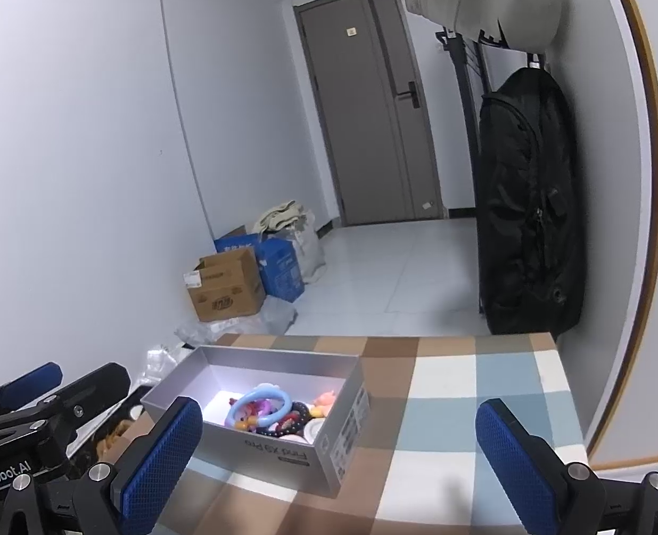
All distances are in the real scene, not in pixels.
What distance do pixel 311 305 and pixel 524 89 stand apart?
125.1 centimetres

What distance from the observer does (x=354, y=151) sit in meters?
2.469

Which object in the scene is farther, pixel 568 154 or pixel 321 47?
pixel 321 47

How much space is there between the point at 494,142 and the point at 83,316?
1.152 m

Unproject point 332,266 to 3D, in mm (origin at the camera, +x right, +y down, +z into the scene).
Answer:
(20, -5, 1898)

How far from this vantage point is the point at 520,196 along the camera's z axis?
0.381 m

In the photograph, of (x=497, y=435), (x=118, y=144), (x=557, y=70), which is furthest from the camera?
(x=118, y=144)

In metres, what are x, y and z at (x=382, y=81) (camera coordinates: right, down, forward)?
(0.383, -1.412, 2.167)

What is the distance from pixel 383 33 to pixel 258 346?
2.508m

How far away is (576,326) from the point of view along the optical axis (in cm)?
42.9

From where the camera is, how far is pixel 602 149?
0.907ft

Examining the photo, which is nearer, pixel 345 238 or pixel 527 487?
pixel 527 487

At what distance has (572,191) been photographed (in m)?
0.352

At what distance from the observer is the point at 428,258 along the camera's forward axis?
172.4 centimetres

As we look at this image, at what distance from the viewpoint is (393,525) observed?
0.522 ft

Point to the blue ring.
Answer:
(261,406)

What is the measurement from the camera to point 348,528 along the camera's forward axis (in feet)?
0.536

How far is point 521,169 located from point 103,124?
1.244 metres
